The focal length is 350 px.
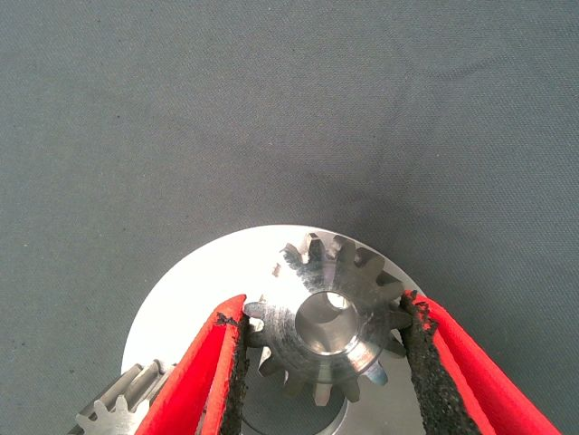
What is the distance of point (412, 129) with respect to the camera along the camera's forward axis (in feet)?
0.472

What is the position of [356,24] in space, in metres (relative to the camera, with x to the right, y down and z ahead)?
(0.026, -0.078, 0.143)

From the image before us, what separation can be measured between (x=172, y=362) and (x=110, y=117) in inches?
4.11

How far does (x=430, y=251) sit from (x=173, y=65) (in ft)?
0.430

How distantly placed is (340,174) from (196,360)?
0.310 feet

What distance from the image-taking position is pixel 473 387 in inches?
2.59

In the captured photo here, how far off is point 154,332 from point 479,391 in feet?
0.397

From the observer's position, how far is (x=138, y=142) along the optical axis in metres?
0.143

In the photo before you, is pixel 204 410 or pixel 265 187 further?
pixel 265 187

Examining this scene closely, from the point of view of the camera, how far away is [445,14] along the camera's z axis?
142 mm

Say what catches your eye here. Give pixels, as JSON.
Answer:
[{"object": "smaller gear", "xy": [326, 328]}]

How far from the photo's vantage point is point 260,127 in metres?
0.143

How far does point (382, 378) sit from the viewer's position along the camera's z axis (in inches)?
3.28

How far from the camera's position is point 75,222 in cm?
14.6

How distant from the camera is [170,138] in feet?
0.469

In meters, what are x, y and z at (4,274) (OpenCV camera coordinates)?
(-0.125, 0.027, 0.148)
